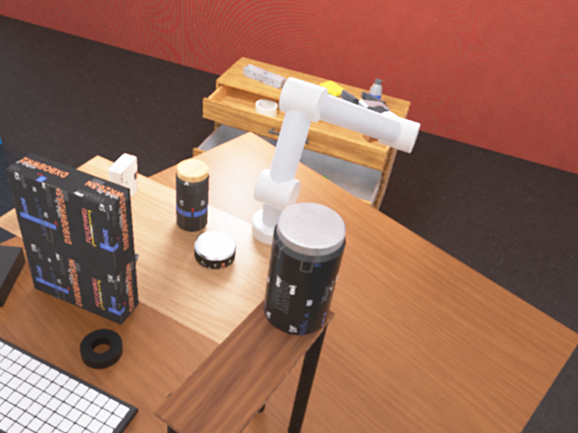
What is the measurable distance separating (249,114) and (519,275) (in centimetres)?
134.6

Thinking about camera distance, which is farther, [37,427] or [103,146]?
[103,146]

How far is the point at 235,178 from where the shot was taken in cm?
137.1

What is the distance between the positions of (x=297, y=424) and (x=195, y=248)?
0.420m

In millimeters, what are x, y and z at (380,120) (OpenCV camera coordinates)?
(198, -209, 1213)

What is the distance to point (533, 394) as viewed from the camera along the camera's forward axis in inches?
39.07

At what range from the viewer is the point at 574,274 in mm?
2477

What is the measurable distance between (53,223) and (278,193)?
428 millimetres

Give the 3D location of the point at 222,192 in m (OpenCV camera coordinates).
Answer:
(-0.158, -0.056, 1.322)

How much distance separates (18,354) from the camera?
911 millimetres

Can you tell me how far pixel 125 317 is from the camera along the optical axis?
3.290 ft

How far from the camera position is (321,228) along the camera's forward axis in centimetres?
61.7

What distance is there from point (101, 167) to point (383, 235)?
689 mm

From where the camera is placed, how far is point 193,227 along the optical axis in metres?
1.191

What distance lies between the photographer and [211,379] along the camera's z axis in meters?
0.630

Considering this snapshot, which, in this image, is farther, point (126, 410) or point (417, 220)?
point (417, 220)
